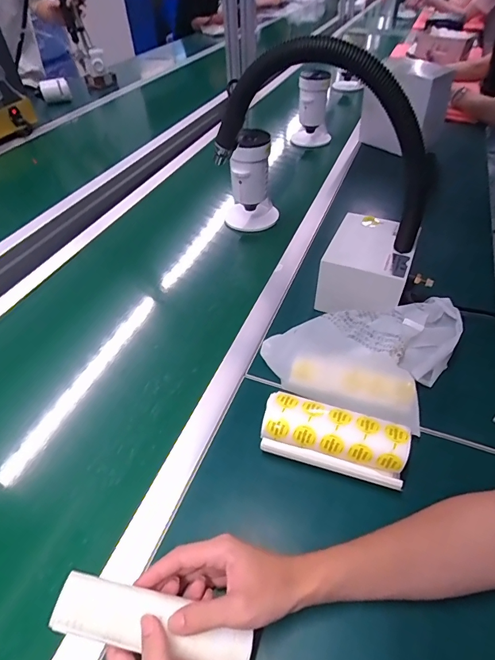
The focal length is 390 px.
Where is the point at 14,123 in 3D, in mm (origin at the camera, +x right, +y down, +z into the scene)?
(-746, -663, 1253)

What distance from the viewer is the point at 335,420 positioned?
45.0 cm

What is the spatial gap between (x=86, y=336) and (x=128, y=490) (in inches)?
46.67

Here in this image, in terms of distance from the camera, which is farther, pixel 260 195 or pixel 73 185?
pixel 73 185

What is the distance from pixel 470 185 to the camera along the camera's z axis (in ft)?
2.924

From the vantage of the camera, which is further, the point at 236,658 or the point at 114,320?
the point at 114,320

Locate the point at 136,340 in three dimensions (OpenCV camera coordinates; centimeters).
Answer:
(-18.2, 1.6, 64.0)

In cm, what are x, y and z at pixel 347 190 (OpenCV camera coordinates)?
(28.6, -39.9, 112.3)

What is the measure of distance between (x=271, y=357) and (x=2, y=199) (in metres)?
1.240

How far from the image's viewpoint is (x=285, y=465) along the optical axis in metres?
0.472

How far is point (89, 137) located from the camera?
189.6 cm

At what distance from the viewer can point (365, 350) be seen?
55.6cm

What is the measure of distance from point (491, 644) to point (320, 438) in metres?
0.225

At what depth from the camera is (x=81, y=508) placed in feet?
1.498

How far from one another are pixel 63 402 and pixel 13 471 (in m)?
0.224

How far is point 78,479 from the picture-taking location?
484 millimetres

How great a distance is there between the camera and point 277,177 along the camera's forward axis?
1.120 m

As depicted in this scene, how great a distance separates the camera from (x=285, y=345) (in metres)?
0.570

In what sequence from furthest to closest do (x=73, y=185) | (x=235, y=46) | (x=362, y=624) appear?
(x=73, y=185)
(x=235, y=46)
(x=362, y=624)

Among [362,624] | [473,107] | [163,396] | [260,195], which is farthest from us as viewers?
[473,107]

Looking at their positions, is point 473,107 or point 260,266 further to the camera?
point 473,107

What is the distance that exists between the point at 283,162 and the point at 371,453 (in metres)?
0.934

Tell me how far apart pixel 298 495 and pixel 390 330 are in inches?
10.04
